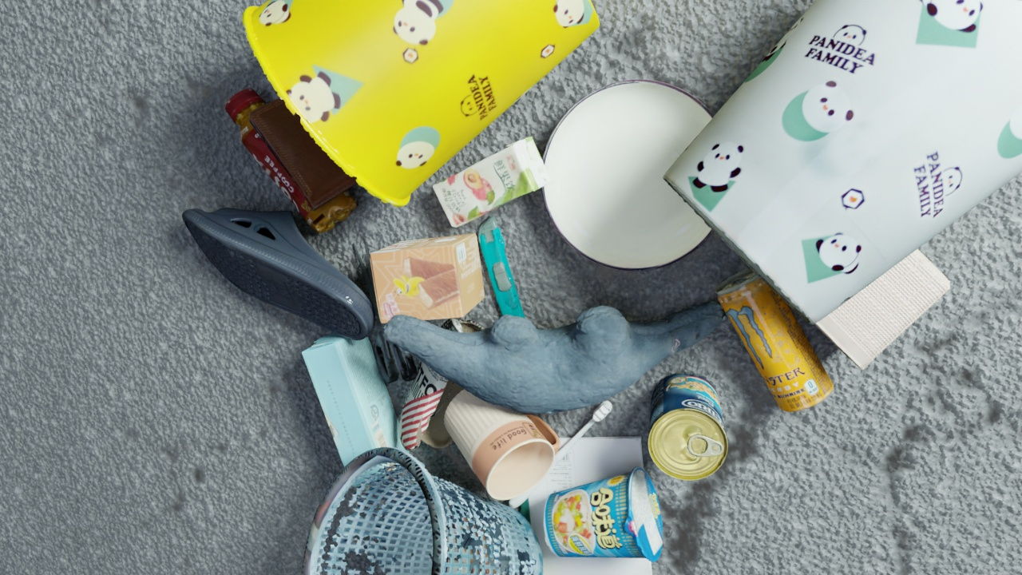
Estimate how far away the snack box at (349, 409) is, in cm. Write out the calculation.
Opposite edges: (330, 336), (372, 449)
Actual size across the view: about 14.1 cm
Apparent size = sqrt((372 - 330)^2 + (449 - 336)^2) = 121 px
Focal length: about 730 px
Depth = focal length * actual size / apparent size = 730 * 14.1 / 121 = 85.1 cm
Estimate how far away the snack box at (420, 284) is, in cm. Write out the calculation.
Opposite edges: (373, 287), (482, 274)
Actual size across the view: about 12.0 cm
Apparent size = sqrt((482 - 373)^2 + (287 - 274)^2) = 110 px
Depth = focal length * actual size / apparent size = 730 * 12.0 / 110 = 79.6 cm
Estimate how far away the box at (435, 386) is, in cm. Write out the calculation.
Opposite edges: (449, 319), (415, 448)
Actual size across the view: about 15.4 cm
Apparent size = sqrt((449 - 415)^2 + (448 - 319)^2) = 133 px
Depth = focal length * actual size / apparent size = 730 * 15.4 / 133 = 84.5 cm
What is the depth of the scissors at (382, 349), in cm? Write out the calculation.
Opposite edges: (357, 267), (410, 381)
Actual size across the view: about 14.4 cm
Apparent size = sqrt((410 - 357)^2 + (381 - 267)^2) = 126 px
Depth = focal length * actual size / apparent size = 730 * 14.4 / 126 = 83.4 cm
